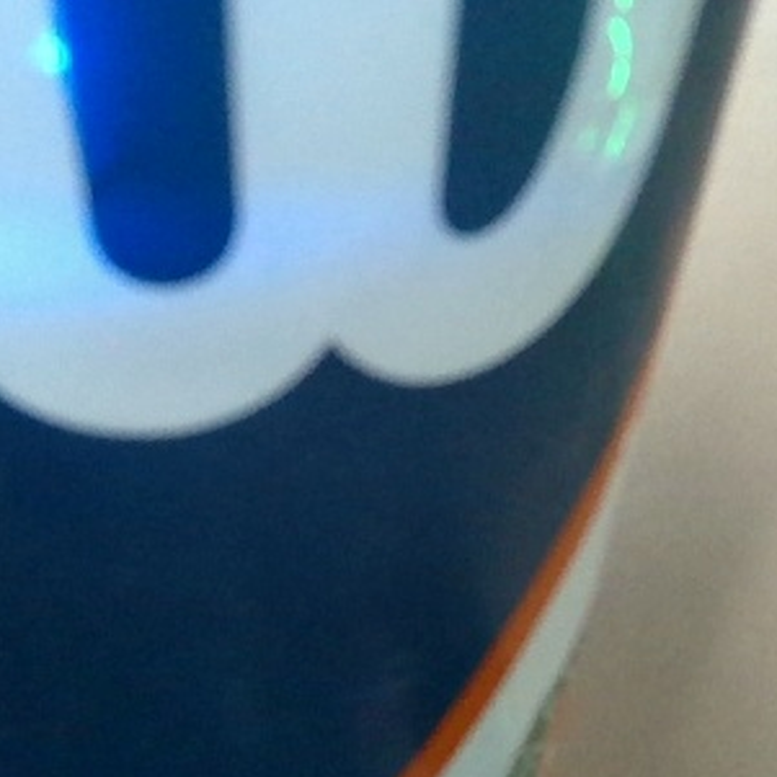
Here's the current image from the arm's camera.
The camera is 22.4cm above the table.
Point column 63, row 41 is 20.2cm above the table.
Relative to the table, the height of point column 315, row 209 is 19.4cm.
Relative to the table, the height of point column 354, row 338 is 18.8cm.
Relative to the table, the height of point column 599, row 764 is 0.0cm.
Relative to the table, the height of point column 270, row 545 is 17.7cm.
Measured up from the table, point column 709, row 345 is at 0.0cm.
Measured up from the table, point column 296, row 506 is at 17.9cm.
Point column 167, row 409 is 18.5cm above the table.
